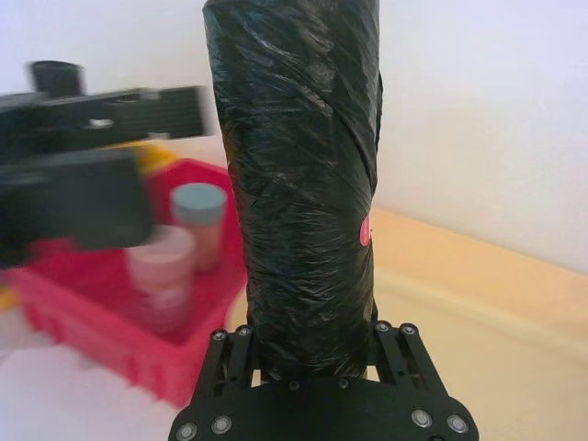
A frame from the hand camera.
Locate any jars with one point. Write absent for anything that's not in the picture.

<170, 262>

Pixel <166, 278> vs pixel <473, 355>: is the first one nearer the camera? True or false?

true

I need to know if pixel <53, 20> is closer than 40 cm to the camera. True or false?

false

